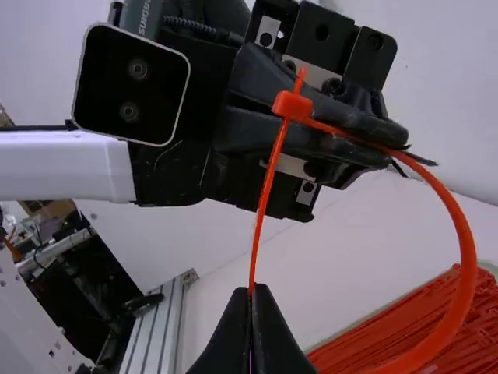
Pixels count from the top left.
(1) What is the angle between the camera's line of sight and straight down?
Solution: About 73 deg
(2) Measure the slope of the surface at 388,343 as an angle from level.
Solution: About 4 deg
